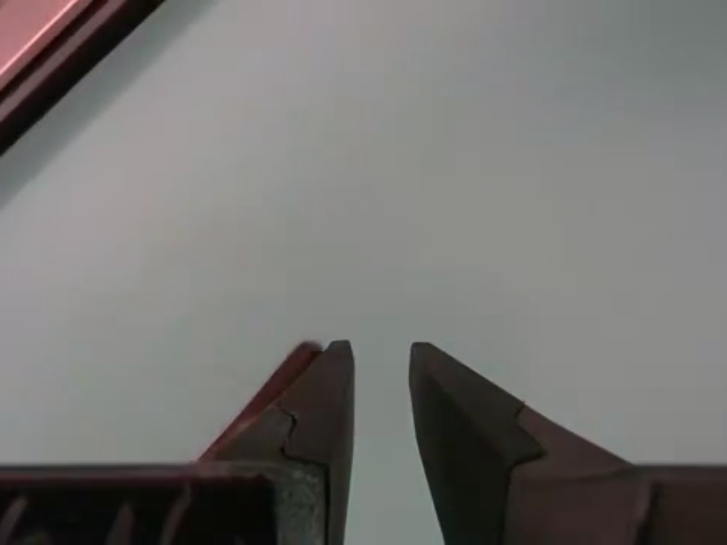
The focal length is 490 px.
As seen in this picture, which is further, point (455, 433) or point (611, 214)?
point (611, 214)

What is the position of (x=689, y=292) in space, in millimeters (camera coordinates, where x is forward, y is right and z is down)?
(216, 140, 9)

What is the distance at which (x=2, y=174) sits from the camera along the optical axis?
243 millimetres

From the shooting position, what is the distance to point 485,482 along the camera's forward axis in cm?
6.5

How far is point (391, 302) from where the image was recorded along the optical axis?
0.22 metres

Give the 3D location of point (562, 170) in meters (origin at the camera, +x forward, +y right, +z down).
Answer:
(0.226, 0.090, -0.046)

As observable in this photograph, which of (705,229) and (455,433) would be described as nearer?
(455,433)

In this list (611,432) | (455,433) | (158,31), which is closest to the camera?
(455,433)

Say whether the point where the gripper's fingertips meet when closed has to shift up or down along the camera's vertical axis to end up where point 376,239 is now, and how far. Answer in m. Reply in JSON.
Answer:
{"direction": "up", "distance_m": 0.035}

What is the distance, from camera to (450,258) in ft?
0.74

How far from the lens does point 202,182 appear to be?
236 mm

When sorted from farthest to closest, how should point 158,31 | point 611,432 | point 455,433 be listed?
point 158,31 > point 611,432 > point 455,433

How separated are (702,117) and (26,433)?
0.35m

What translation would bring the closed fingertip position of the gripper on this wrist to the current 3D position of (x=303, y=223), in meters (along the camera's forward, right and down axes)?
(0.121, -0.033, -0.043)

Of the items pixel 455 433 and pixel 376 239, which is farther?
pixel 376 239

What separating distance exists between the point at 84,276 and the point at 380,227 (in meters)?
0.15

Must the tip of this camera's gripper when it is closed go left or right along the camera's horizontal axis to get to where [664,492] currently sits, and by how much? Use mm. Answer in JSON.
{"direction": "right", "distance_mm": 17}

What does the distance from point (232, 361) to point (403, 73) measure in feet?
0.52

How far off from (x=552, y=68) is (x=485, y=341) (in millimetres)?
130

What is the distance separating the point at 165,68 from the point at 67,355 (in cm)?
15.1

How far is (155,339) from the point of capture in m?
0.23

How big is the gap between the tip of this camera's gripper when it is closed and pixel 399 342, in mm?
112

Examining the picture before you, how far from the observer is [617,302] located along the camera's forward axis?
218 millimetres

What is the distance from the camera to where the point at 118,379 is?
227 mm

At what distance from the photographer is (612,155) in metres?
0.23

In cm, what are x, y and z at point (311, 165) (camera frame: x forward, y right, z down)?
(23.4, -2.5, -5.1)

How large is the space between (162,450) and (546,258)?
0.20 meters
